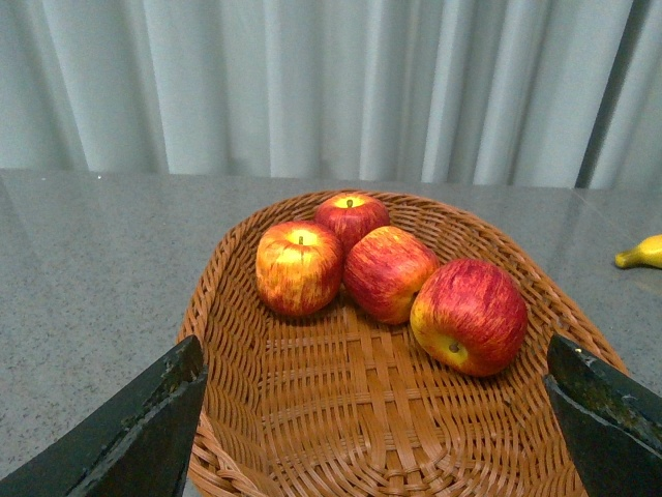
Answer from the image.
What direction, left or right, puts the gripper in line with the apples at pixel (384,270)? right
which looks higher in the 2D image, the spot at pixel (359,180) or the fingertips the spot at pixel (359,180)
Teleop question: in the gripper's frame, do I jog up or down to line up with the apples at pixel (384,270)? down
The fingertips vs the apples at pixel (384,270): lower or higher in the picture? lower
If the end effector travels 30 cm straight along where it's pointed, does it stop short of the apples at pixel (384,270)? no
